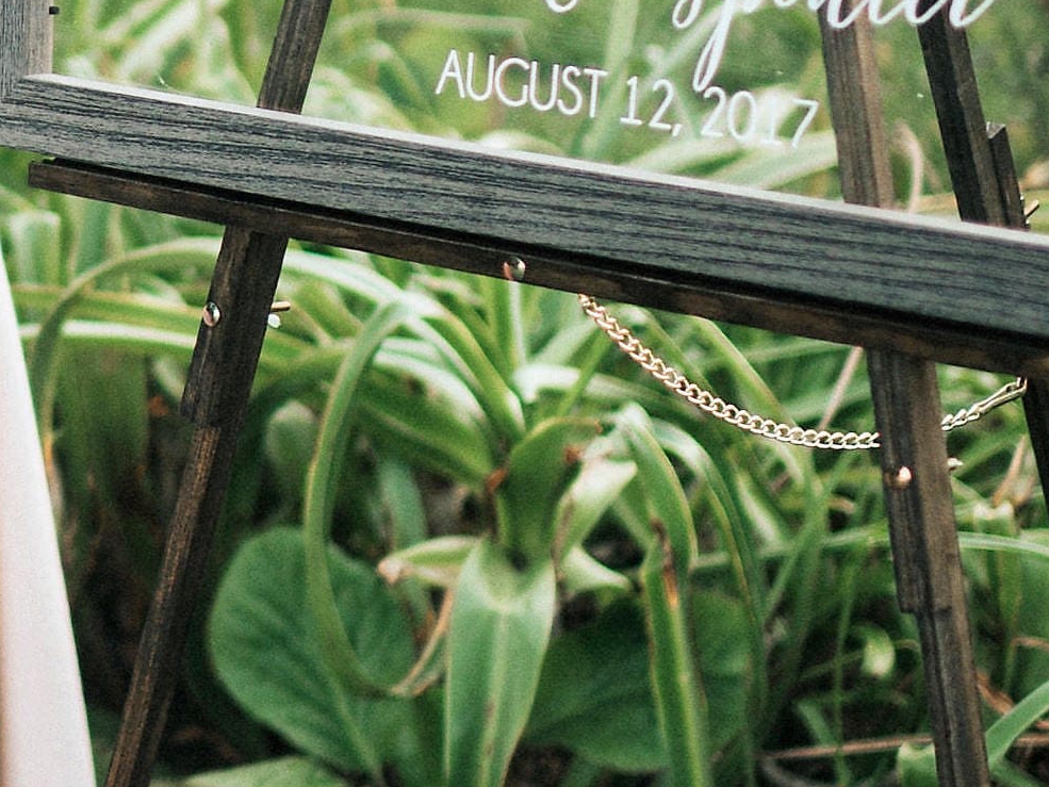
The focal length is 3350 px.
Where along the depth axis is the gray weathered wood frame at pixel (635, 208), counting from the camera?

5.2 ft

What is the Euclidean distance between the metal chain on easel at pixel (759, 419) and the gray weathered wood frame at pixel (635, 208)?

1.1 ft

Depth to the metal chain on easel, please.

6.2 ft

